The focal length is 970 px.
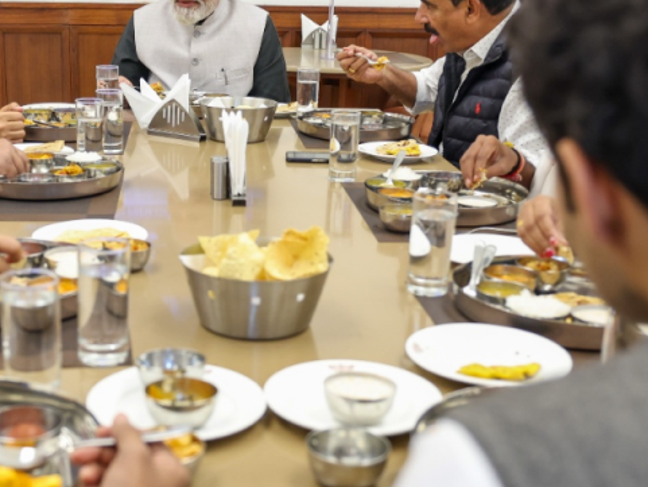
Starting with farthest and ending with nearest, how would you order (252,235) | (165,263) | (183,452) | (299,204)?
(299,204), (165,263), (252,235), (183,452)

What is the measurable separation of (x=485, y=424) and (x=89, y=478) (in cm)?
57

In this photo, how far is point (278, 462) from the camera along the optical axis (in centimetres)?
115

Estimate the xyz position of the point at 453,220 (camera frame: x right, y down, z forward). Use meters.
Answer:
(0.22, -0.04, 1.73)

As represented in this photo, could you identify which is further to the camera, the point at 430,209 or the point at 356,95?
the point at 356,95

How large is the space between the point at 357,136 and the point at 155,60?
167cm

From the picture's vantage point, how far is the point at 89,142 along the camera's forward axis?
9.37ft

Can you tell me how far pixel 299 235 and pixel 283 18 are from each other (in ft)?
14.7

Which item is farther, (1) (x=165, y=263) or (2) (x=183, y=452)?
(1) (x=165, y=263)

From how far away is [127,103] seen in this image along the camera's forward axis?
3849mm

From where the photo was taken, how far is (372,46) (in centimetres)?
602

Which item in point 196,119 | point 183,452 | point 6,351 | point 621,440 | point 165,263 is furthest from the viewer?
point 196,119

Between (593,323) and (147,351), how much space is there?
704 mm

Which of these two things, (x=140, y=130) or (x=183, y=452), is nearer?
(x=183, y=452)

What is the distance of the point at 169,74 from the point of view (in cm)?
411

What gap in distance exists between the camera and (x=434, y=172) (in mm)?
2416

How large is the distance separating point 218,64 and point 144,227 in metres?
2.12

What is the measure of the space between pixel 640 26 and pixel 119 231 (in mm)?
1440

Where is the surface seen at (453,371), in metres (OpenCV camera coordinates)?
(0.18, 0.18, 1.42)

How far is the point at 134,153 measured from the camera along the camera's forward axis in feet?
9.82

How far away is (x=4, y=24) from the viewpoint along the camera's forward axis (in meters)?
5.49

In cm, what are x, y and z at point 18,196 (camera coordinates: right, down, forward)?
(-75, -12, 234)

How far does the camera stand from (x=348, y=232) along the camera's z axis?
2.19 m
